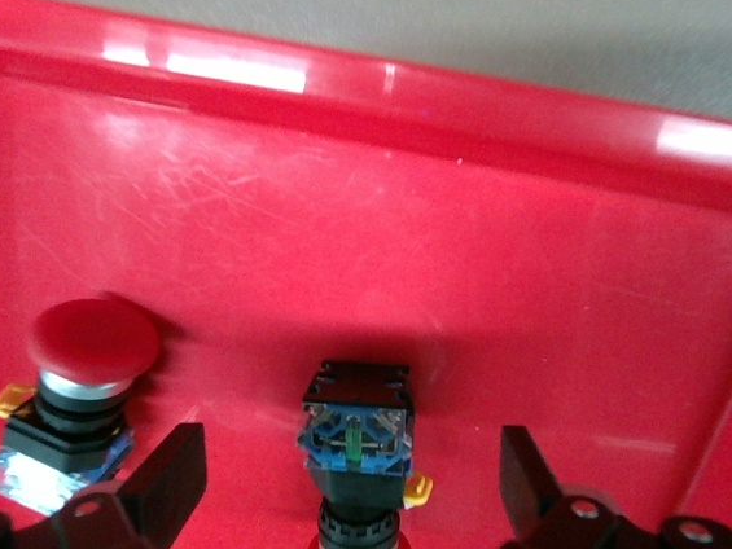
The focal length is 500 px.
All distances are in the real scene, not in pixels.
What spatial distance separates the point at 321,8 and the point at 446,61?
0.04 metres

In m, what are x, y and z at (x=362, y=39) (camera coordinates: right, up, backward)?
(-0.001, 0.071, -0.149)

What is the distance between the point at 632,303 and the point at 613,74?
0.07 metres

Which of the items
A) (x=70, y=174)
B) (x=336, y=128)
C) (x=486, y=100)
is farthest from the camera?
(x=70, y=174)

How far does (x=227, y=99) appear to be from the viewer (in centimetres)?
13.9

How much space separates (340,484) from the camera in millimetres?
162

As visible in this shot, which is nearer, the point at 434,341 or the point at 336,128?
the point at 336,128

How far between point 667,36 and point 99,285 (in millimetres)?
203

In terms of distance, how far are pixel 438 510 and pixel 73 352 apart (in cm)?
14.4

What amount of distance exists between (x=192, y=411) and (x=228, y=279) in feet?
0.19

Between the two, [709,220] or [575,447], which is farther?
[575,447]

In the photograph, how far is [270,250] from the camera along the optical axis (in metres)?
0.17

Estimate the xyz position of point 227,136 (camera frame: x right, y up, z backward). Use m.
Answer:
(-0.044, 0.044, -0.161)

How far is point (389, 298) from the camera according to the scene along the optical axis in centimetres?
17.2

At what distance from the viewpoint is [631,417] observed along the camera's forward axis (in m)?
0.17

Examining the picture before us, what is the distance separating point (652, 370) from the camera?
0.549 ft

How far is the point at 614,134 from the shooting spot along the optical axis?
11.8 centimetres

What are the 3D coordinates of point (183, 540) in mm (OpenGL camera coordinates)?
(-80, -116, -223)

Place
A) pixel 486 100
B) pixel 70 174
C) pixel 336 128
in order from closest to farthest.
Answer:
pixel 486 100, pixel 336 128, pixel 70 174

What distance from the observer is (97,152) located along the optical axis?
169 mm

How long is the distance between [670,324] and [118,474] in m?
0.22

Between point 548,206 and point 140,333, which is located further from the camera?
point 140,333

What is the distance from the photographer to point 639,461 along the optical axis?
0.588 feet
